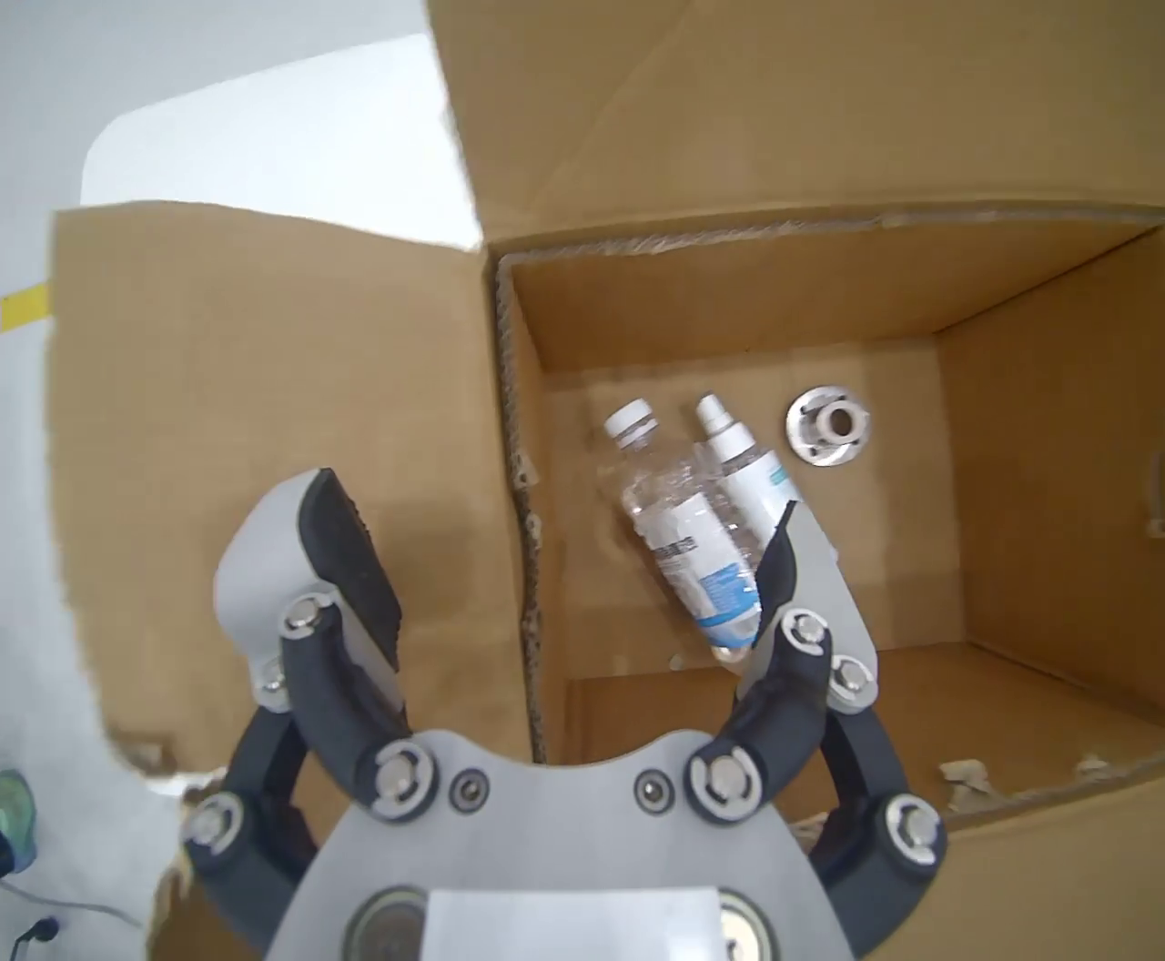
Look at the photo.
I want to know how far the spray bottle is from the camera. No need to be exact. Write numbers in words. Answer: twenty-eight centimetres
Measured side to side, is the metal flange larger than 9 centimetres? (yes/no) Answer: no
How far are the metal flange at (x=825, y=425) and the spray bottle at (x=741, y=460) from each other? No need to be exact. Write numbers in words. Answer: seven centimetres
